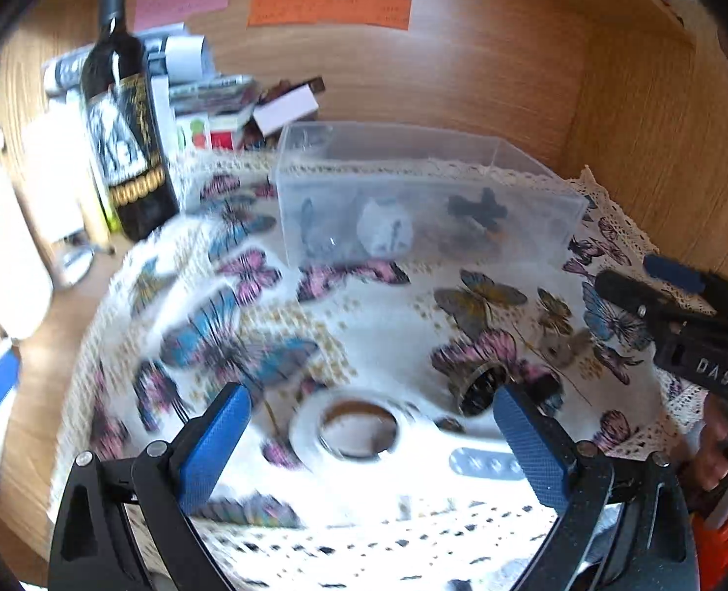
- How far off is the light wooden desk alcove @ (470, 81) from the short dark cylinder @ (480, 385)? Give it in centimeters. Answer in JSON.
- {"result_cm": 42.2}
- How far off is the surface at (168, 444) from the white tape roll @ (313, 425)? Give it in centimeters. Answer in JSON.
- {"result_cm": 5.7}
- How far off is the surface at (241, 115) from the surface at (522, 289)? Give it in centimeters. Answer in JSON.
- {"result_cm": 32.7}
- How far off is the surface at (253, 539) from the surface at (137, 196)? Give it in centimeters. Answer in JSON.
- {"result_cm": 28.3}
